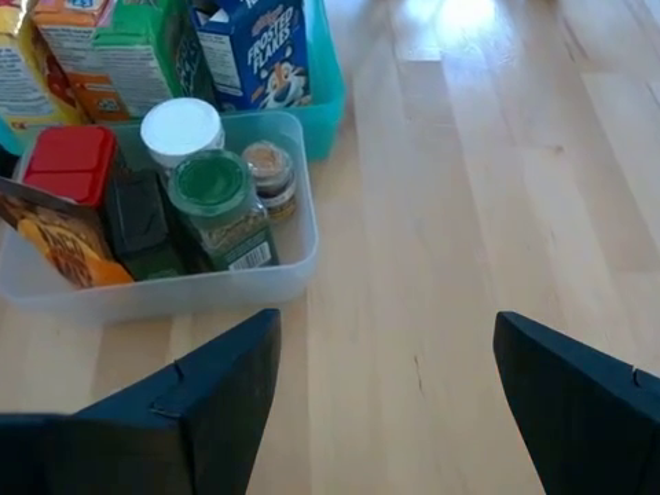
depth from camera for the surface at (x=373, y=271) 0.335 m
distance camera the surface at (x=640, y=37) 0.478 m
Estimate the real-world distance between the surface at (x=514, y=336) and the surface at (x=585, y=237). 0.310 m
Report the point-to-point distance between the surface at (x=373, y=271) and the surface at (x=103, y=391). 0.199 m
